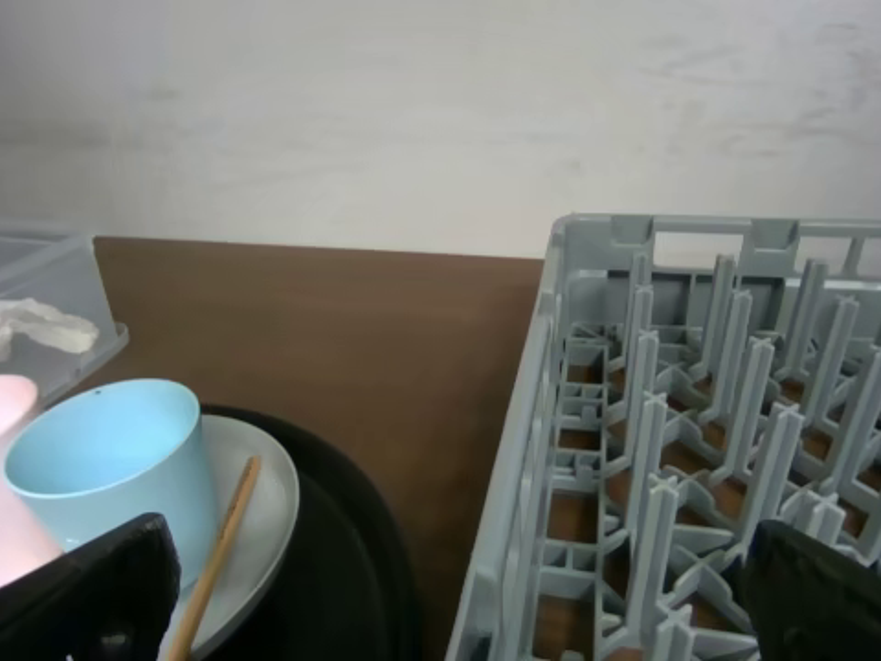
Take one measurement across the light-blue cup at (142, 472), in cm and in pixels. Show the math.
Physical size ~ 8.5 cm
Opposite edges: (21, 434), (215, 496)
Apparent size = sqrt((215 - 21)**2 + (496 - 434)**2) = 204 px
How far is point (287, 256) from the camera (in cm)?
67.6
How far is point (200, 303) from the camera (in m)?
0.578
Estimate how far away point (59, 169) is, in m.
0.734
